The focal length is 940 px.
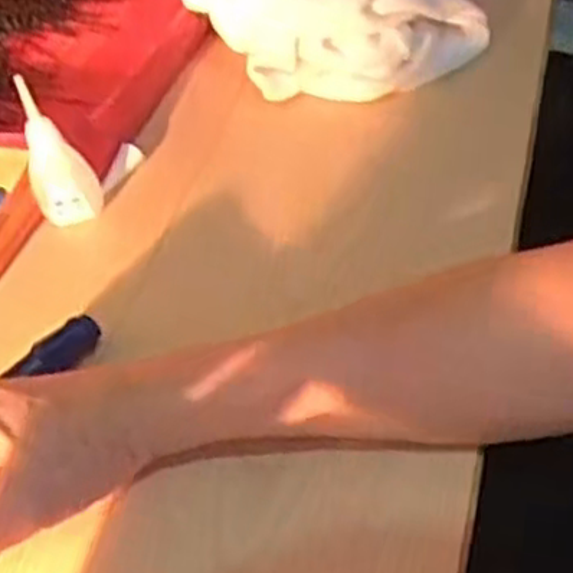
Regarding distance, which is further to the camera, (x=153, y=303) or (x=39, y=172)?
(x=153, y=303)

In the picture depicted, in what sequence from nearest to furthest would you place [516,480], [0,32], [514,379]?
[514,379] → [516,480] → [0,32]

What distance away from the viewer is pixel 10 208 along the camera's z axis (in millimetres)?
549

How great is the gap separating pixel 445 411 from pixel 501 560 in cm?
17.5

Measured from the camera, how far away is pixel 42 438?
1.249 feet

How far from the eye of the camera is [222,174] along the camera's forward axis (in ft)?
2.014

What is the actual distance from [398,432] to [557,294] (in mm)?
90

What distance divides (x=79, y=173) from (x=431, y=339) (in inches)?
9.66

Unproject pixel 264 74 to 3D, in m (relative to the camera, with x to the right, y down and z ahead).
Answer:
(-0.013, -0.130, 0.589)

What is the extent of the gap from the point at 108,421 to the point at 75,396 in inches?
0.66

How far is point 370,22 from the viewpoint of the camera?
57.1 cm

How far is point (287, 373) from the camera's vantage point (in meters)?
0.400

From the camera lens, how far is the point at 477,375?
38.9cm

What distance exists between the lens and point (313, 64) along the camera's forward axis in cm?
58.6

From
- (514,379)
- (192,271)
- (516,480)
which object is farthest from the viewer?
(192,271)

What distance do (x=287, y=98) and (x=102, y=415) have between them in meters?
0.281

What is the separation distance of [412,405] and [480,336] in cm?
4.2

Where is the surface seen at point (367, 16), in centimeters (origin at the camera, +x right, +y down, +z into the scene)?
(4.9, -16.2, 56.9)

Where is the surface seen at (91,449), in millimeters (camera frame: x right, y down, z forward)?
(-78, 66, 388)

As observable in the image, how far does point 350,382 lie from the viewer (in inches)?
15.74

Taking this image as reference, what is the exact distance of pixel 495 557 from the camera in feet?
1.722

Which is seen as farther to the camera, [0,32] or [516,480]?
[0,32]

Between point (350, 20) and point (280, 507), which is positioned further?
point (350, 20)
